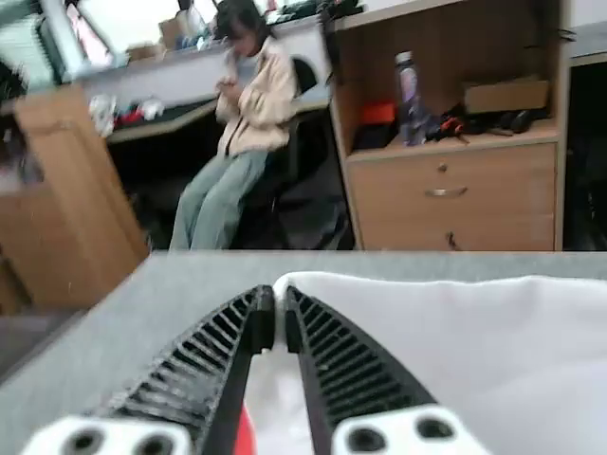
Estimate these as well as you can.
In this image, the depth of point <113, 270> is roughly 1.85m.
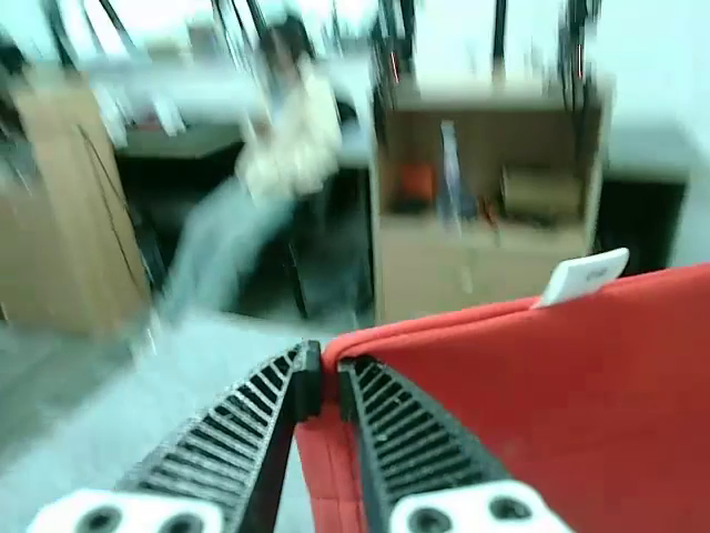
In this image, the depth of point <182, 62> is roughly 2.31m.
